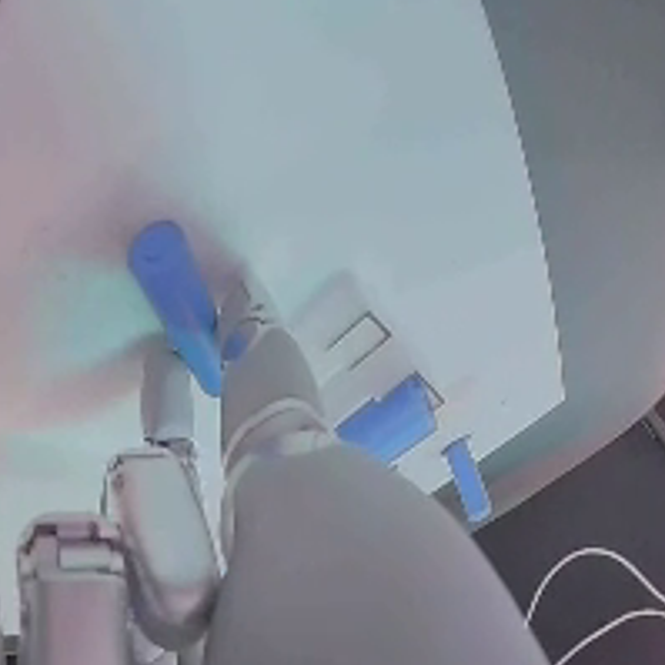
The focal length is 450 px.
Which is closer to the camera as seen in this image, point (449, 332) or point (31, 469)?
point (31, 469)

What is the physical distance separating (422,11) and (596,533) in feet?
2.497

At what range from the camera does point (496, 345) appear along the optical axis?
236 mm

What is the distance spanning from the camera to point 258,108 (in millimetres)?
100

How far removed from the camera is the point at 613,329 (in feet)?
1.015

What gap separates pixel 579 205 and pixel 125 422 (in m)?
0.199

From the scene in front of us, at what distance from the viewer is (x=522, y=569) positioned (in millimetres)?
689

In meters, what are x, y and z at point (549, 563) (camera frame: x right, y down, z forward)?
(0.377, 0.286, 0.673)

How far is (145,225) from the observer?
0.346ft

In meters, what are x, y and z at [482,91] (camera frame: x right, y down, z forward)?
(0.043, -0.056, 0.124)

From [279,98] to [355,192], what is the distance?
0.036 metres

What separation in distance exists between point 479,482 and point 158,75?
258mm

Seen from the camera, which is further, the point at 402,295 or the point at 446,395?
the point at 446,395

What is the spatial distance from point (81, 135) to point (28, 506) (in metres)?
0.137

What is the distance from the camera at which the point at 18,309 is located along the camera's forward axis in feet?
0.327

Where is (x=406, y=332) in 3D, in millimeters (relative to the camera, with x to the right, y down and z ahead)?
(30, -1, 189)

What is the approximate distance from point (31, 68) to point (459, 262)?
147 millimetres

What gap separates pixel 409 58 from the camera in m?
0.108

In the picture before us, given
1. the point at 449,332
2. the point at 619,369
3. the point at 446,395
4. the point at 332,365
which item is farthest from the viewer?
the point at 619,369

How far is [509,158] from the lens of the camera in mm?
147

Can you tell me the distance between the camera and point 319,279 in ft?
0.479

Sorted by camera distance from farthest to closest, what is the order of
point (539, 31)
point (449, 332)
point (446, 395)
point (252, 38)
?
point (446, 395)
point (449, 332)
point (539, 31)
point (252, 38)

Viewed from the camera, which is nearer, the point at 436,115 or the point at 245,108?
the point at 245,108
